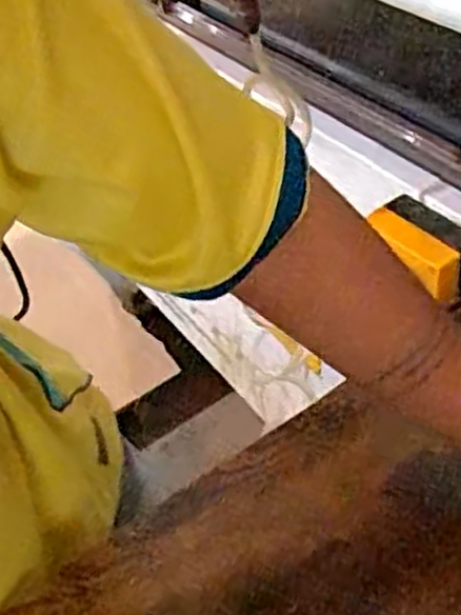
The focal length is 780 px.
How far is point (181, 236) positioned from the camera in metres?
0.340

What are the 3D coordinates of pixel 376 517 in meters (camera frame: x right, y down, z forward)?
(0.095, 0.134, 0.520)

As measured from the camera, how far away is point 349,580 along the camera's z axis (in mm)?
503

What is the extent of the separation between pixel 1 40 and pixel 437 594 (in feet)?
1.308

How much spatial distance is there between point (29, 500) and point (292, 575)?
0.178 meters

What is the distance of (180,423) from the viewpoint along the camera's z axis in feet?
5.189

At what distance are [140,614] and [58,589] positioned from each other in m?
0.056

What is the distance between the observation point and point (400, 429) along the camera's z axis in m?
0.543

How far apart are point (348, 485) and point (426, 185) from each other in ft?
1.246

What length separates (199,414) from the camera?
5.187 feet

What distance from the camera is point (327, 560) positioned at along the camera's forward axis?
0.513 m

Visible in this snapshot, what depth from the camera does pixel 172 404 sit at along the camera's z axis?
5.228 ft

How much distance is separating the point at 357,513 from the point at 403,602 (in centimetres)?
6.0

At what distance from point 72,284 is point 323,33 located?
2.986 feet

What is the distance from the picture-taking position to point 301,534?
0.527 m

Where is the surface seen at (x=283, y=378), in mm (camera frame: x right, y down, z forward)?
(92, 117, 1342)

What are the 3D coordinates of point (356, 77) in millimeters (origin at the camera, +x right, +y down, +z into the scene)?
(159, -289, 944)

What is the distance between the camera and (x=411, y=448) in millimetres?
534
